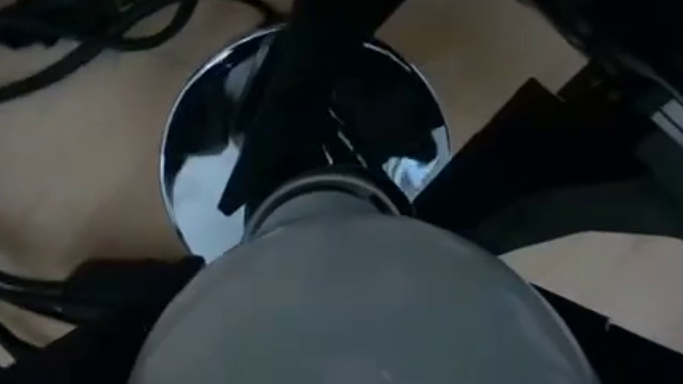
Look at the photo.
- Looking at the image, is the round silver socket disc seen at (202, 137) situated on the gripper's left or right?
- Left.
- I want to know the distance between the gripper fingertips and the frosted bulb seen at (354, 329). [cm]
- Roughly 5.5 cm.
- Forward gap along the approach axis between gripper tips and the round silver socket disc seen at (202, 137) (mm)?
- Roughly 72 mm.
